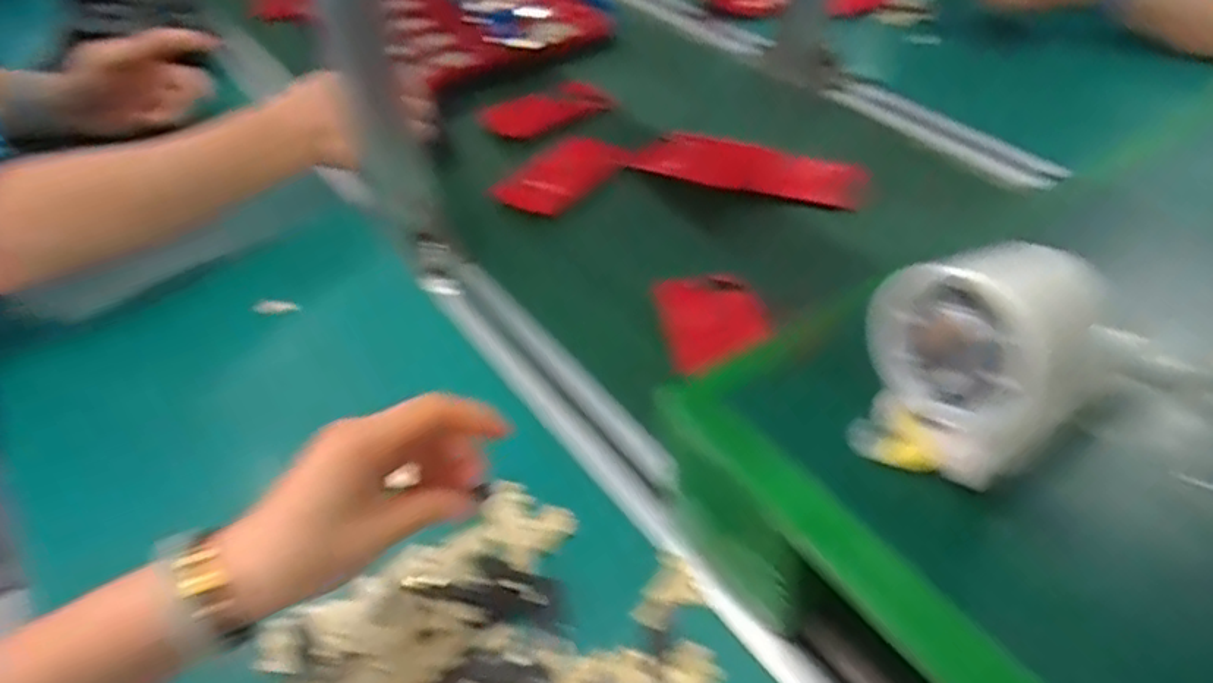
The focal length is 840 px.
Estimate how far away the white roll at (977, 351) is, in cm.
33.7
